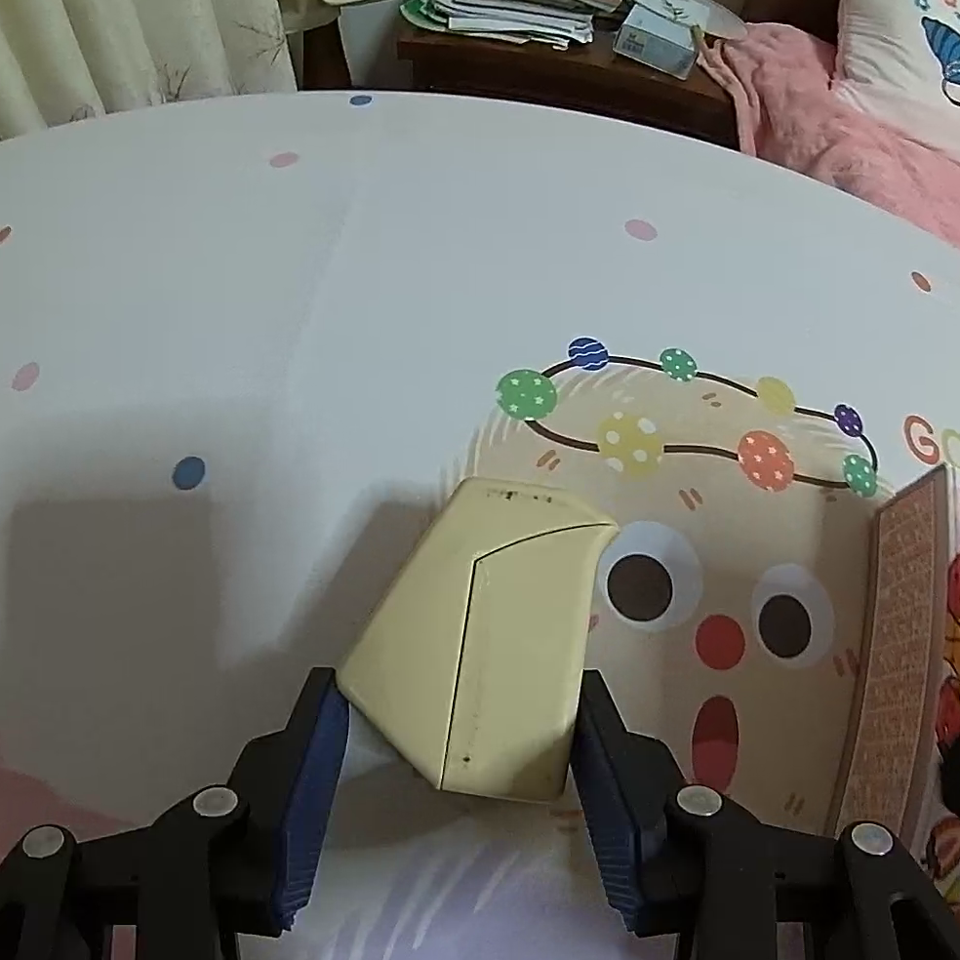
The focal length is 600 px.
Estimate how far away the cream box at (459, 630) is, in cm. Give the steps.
Actual span ≈ 4.3 cm
Endpoints: (372, 612), (584, 657)
Apparent span = √((584 − 372)² + (657 − 612)²) = 217 px
Distance from the camera = focal length × actual span / apparent span = 600 × 4.3 / 217 = 11.9 cm
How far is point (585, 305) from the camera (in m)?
0.175
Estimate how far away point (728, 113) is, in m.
0.601
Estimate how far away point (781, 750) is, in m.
0.126
